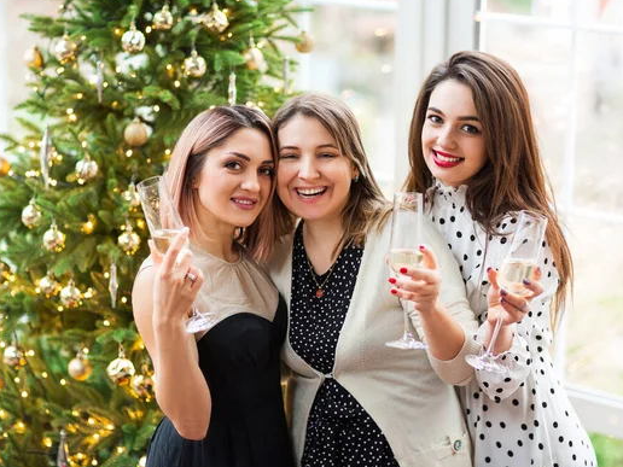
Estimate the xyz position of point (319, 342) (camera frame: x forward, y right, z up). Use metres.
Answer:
(2.14, 0.02, -0.25)

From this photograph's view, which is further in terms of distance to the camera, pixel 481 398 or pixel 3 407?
pixel 3 407

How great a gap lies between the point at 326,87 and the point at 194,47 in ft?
3.73

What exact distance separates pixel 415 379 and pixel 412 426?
108 millimetres

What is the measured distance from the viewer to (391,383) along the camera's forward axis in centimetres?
214

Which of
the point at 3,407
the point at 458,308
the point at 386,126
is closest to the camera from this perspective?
the point at 458,308

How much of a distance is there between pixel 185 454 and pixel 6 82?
217cm

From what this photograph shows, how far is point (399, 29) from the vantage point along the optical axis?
3.38 metres

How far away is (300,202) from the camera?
2175 millimetres

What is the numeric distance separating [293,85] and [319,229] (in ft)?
5.01

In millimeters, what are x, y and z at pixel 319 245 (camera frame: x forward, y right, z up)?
(2252, 19, -29)

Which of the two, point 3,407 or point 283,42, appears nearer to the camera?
point 3,407

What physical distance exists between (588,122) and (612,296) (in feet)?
1.99

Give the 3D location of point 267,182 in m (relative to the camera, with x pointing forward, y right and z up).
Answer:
(2.18, -0.10, 0.12)

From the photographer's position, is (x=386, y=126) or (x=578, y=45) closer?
(x=578, y=45)

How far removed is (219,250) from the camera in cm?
222

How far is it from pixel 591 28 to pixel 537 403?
4.84 ft

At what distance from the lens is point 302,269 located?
7.42 ft

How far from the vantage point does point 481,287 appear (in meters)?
2.12

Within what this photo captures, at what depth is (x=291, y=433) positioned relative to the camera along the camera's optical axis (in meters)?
2.24

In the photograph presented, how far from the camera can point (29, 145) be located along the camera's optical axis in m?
2.92

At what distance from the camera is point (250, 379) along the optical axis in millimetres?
2130

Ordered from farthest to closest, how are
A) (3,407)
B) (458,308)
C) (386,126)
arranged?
(386,126), (3,407), (458,308)
